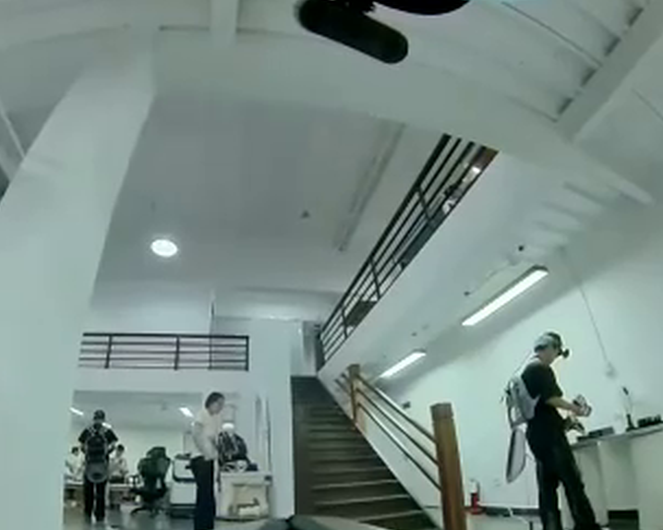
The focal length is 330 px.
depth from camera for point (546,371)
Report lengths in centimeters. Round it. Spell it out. two hundred thirty-five centimetres
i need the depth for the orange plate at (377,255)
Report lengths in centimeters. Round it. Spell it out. not in this picture
